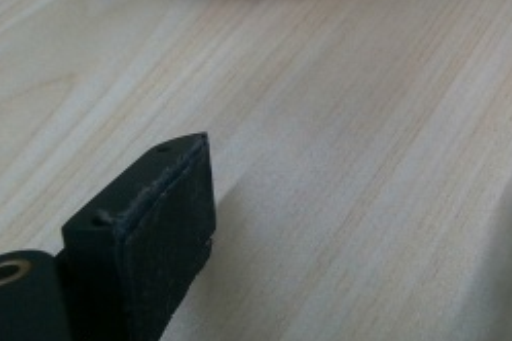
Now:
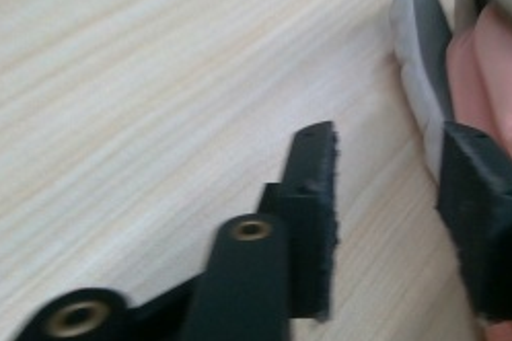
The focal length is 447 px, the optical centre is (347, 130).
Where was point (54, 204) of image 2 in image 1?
out of view
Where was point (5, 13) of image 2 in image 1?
out of view
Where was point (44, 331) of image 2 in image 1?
on the gripper
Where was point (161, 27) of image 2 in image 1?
out of view
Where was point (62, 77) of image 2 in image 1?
out of view
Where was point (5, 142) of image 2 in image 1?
out of view
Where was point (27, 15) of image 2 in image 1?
out of view
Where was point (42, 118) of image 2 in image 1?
out of view
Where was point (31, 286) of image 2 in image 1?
out of view
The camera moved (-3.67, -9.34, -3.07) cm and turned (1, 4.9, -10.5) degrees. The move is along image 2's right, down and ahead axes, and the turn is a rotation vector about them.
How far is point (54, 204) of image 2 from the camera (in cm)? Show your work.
Same point in image 1: out of view, so can't triangulate
Depth by eye ≈ 15.7 cm
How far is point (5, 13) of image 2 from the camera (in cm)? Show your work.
Same point in image 1: out of view, so can't triangulate
Depth by eye ≈ 19.1 cm
